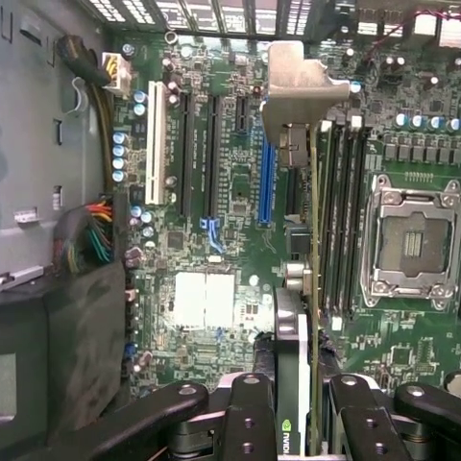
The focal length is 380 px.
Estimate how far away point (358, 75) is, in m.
0.276
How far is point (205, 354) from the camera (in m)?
0.299
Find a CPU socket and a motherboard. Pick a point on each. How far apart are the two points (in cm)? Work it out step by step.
CPU socket: at (413, 226), depth ≈ 28.9 cm
Motherboard: at (427, 151), depth ≈ 28.1 cm
Offset across the image ≈ 5.6 cm
Depth offset = 28.9 − 28.1 = 0.8 cm
Straight-line distance = √(offset across the image² + depth offset²) = √(5.6² + 0.8²) = 5.7 cm
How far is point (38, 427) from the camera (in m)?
0.178
